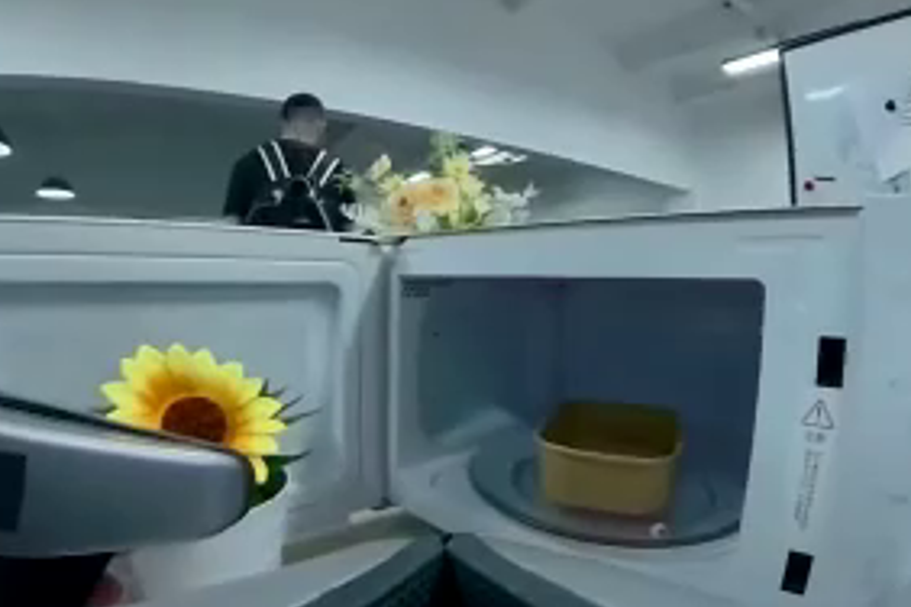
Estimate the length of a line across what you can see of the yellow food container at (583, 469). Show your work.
True size ~ 9.7 cm
Edge pixels: (542, 453), (677, 464)
Apparent size = sqrt((677 - 542)**2 + (464 - 453)**2) = 135 px
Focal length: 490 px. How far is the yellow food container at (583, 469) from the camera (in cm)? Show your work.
Depth = focal length * true size / apparent size = 490 * 9.7 / 135 = 35.2 cm
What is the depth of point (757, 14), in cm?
354.3
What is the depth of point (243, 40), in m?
2.896
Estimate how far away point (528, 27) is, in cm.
398.4
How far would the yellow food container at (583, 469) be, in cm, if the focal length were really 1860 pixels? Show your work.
Depth = focal length * true size / apparent size = 1860 * 9.7 / 135 = 133.6 cm
